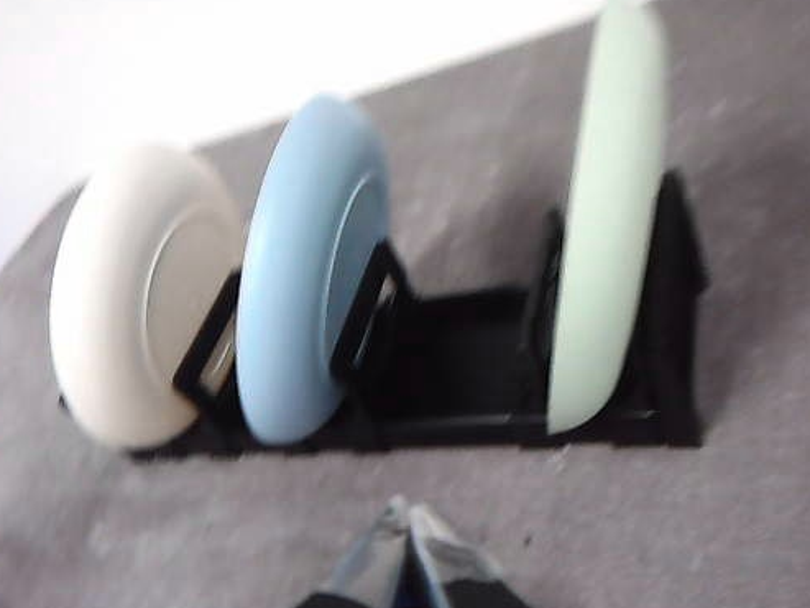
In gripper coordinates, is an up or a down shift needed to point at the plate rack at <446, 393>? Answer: Down
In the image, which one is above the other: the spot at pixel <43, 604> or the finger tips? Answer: The finger tips
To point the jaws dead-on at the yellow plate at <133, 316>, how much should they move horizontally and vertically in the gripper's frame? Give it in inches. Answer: Left 6.2 inches / down 1.8 inches
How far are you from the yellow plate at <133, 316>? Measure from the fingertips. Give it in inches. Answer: 13.1 inches
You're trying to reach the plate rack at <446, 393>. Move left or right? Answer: Right
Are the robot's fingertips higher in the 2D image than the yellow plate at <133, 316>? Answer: No
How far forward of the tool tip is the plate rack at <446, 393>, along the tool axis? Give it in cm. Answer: 30.6 centimeters
